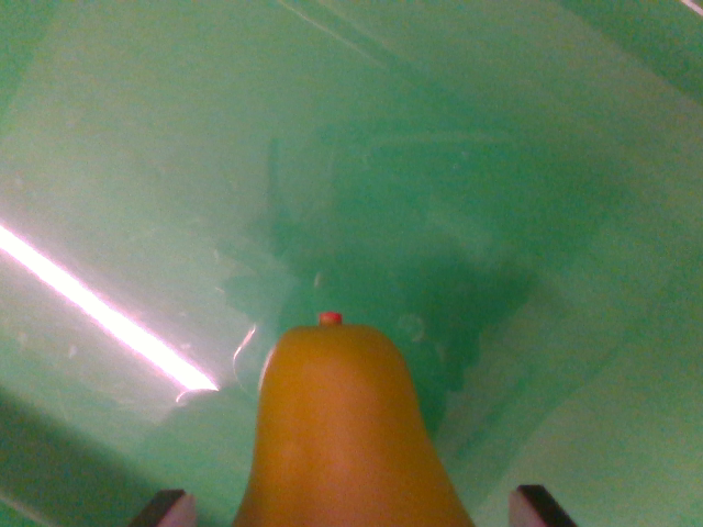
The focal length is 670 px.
What depth would a depth sensor at the camera report for the point at <200, 256>? Report lengths in mm. Roughly is fine.
roughly 199 millimetres
Estimate the camera's range to the point at <684, 334>. Report lengths in mm. Roughly is fine.
roughly 198 millimetres
Estimate the distance from the camera to the point at <346, 104>. Report lengths in mm. Roughly is fine.
roughly 190 millimetres
